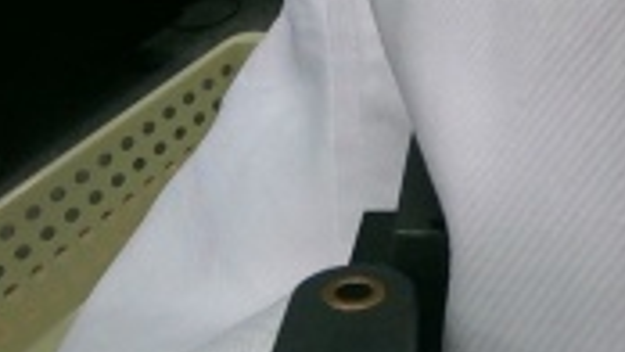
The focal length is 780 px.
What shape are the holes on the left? They are round.
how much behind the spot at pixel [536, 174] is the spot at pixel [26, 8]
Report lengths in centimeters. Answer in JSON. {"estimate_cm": 139}
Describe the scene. White fabric hangs in folds across most of the view, with a fine ribbed texture visible on the right. A pale yellow container with holes in its side is behind it on the left, against a dark background. A dark gripper part with a brass-coloured ring reaches in from the bottom.
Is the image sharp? No, it's somewhat blurry.
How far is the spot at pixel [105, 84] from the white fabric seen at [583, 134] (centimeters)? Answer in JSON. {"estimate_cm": 183}
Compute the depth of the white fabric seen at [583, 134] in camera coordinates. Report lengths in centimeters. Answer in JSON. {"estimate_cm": 7}
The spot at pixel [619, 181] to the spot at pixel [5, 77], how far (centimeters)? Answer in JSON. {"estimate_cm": 154}
